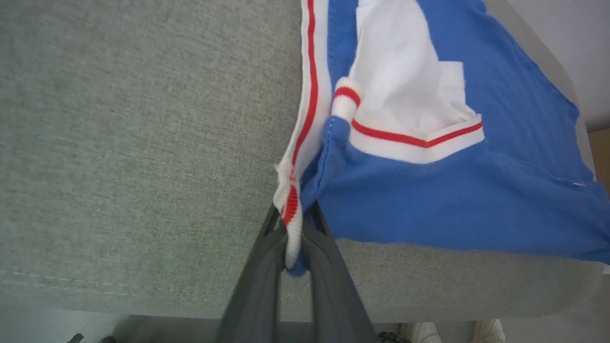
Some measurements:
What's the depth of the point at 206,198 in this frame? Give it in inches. Approx. 4.9 in
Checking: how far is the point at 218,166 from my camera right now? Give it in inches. Approx. 4.9 in
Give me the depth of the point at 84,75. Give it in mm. Approx. 104 mm
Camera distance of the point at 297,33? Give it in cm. Approx. 14.2 cm
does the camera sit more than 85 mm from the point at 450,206 Yes
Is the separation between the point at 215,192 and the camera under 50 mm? No
